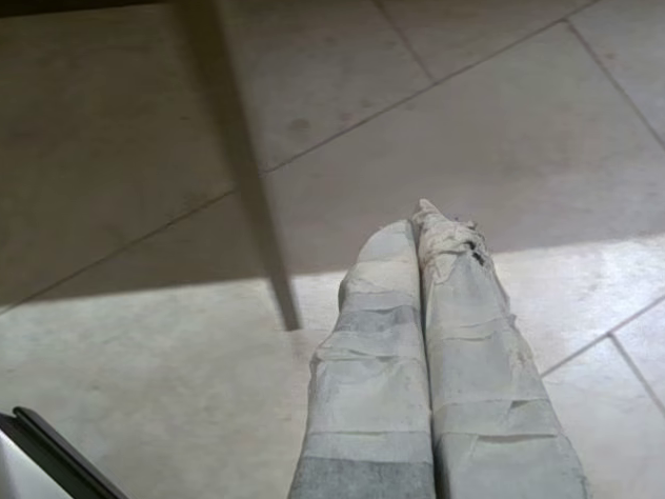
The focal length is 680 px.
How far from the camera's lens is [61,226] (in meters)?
0.754

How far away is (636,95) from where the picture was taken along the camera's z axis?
2.653 feet

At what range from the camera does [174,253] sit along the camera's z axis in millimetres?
743

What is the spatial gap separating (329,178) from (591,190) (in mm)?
302

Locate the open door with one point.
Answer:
(223, 102)

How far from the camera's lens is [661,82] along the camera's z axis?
32.08 inches

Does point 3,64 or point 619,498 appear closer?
point 619,498

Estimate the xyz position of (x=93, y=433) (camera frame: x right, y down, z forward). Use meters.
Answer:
(-0.240, 0.185, 0.684)

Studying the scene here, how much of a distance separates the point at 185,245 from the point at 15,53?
0.325 m

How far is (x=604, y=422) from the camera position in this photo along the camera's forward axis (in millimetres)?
690

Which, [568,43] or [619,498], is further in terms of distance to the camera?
[568,43]

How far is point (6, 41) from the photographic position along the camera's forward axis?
83.2 cm

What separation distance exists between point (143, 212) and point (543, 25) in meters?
0.532

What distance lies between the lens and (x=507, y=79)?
0.815 metres

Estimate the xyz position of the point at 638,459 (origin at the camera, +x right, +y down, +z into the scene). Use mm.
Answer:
(317, 218, 678)

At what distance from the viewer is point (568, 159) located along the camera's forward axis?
78.2cm

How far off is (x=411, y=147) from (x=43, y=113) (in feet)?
1.399
